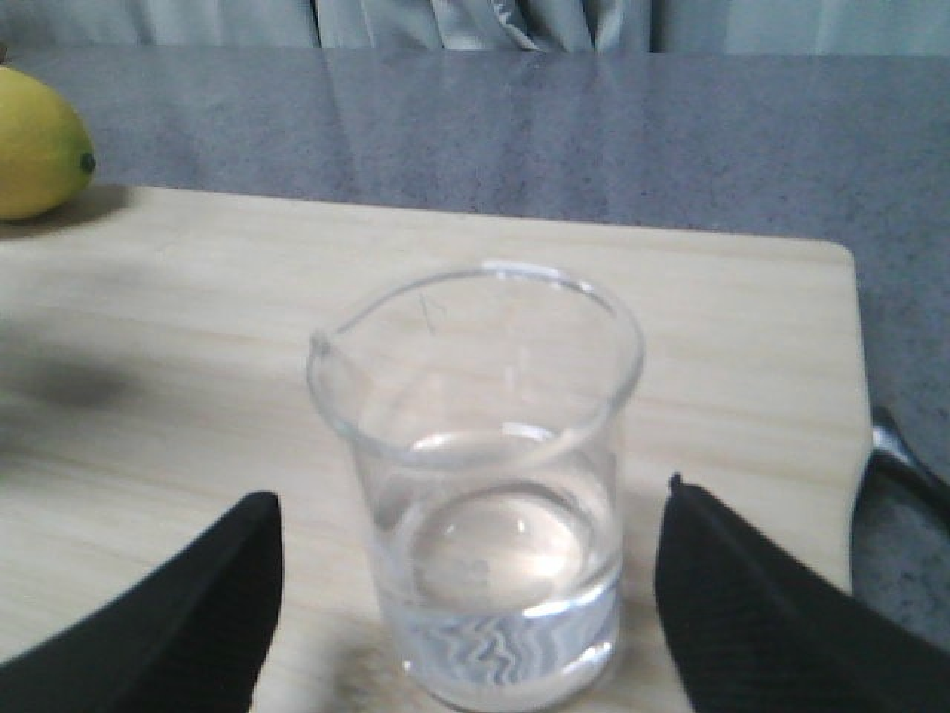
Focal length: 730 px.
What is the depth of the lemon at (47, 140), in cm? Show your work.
Physical size: about 5.0 cm
Endpoints: (47, 86), (47, 210)
Size in the image = 210 - 86 = 124 px
Depth = focal length * physical size / size in the image = 730 * 5.0 / 124 = 29.4 cm
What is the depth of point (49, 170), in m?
0.295
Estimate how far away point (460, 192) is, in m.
0.356
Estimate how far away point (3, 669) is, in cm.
6.8
